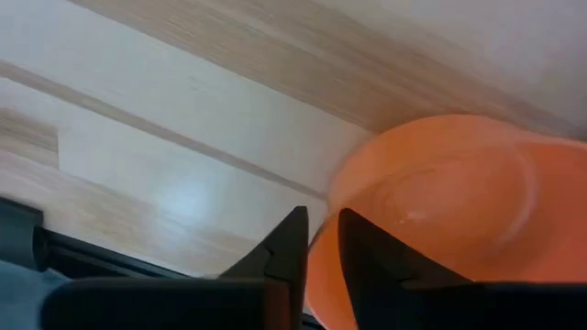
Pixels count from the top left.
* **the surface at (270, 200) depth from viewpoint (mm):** 155
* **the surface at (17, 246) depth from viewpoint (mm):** 191
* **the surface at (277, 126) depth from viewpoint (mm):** 131
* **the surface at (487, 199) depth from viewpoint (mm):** 139
